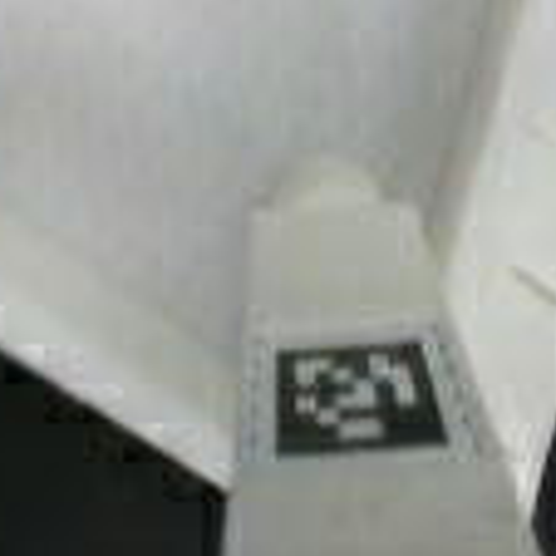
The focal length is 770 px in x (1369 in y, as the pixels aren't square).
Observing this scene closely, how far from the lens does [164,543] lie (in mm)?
193

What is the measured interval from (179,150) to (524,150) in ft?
0.249

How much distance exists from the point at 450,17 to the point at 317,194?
3.7 centimetres

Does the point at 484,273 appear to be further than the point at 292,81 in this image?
No

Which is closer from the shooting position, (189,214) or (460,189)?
(460,189)

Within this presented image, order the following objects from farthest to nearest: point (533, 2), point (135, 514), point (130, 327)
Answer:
point (135, 514), point (130, 327), point (533, 2)

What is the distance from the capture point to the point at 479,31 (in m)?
0.171

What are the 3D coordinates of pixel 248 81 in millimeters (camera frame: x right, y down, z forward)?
(-7, -25, 175)

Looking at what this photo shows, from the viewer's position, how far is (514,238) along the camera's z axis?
0.151 m

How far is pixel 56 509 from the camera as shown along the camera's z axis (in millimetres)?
192

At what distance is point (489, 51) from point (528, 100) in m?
0.016

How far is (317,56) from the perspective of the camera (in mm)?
173

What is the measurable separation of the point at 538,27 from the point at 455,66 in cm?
2.9

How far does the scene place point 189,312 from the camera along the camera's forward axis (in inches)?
7.19

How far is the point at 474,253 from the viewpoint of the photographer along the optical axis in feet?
0.498

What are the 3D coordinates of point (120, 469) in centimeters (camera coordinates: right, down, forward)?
(-3.8, 2.6, 19.0)

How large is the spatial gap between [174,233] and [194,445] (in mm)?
34

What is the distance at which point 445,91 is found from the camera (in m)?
0.173

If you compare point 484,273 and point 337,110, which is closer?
point 484,273

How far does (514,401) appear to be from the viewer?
15.6cm

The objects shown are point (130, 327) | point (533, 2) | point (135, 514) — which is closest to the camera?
point (533, 2)

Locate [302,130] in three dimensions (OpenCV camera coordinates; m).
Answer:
(0.006, -0.019, 0.176)
